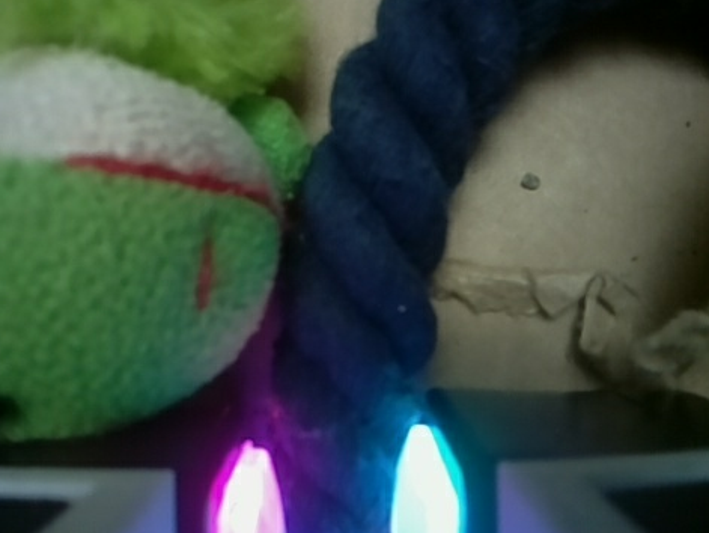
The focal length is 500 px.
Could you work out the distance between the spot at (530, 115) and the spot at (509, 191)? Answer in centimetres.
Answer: 1.0 cm
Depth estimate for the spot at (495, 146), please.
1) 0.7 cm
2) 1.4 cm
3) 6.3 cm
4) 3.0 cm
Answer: 3)
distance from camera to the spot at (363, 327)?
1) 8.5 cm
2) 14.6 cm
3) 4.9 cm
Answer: 3)
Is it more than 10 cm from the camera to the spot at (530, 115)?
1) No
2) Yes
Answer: 1)
